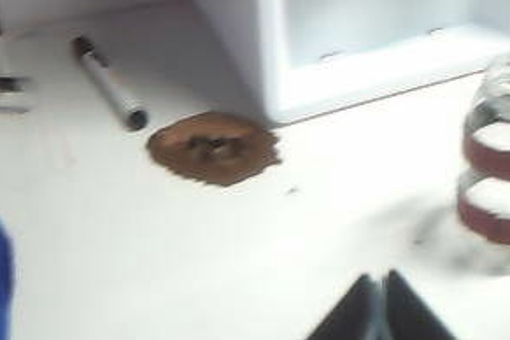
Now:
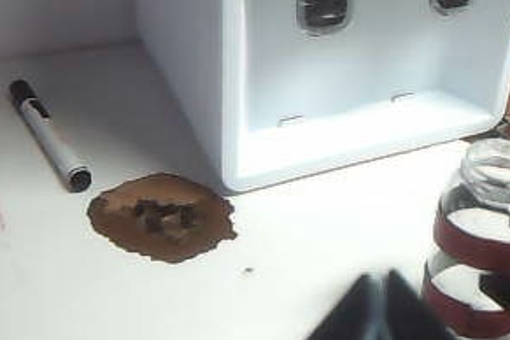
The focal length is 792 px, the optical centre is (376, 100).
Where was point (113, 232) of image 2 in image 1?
[168, 163]
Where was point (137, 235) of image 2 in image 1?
[191, 165]
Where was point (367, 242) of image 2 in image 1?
[405, 162]
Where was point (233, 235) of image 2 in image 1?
[278, 162]
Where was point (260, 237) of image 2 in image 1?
[303, 163]
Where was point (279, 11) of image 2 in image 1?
out of view
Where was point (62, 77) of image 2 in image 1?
[119, 33]
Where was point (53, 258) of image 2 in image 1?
[116, 186]
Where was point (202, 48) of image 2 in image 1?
out of view
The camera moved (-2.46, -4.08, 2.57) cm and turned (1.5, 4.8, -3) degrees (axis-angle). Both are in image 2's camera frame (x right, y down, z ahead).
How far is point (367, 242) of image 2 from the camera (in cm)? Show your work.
Match in image 1: (405, 162)
Lens distortion: small
Corrected for the turn = (405, 162) rotated by (-1.5, -4.8, 3) degrees = (335, 183)
Parallax in y = 183 - 242 = -59 px
Pixels from centre = 183 - 100 = 83 px
Depth = (focal length * move down - pixels from centre * move ahead) / parallax = (792 * (-4.08) - 83 * 2.57) / (-59) = (-3231.36 - 213.31) / (-59) = -3444.67 / (-59) = 58.4 cm
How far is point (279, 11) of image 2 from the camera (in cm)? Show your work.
Match in image 1: out of view, so can't triangulate
Depth ~ 58.3 cm
